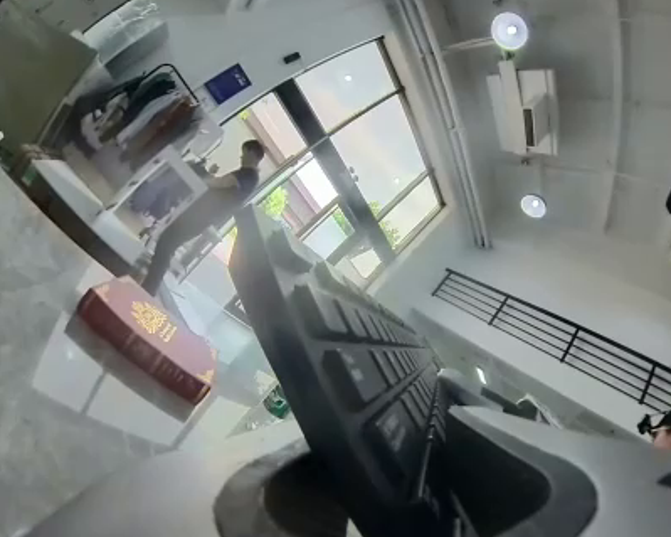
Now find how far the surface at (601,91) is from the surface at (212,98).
About 3.49 meters.
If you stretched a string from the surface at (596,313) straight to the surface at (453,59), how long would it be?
Just about 3.10 meters.
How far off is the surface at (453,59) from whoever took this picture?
Close to 2.09 meters.
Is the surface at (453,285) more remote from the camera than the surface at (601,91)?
Yes
